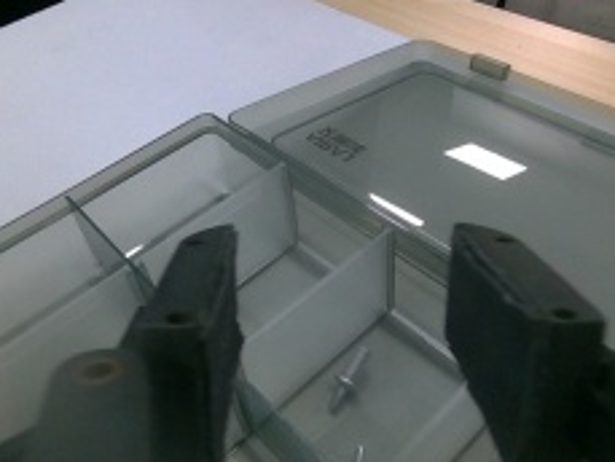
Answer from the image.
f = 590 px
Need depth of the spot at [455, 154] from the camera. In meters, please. 0.258 m.
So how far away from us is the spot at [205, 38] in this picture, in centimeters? 36.1 cm.
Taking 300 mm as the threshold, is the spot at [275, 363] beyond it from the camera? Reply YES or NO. NO.
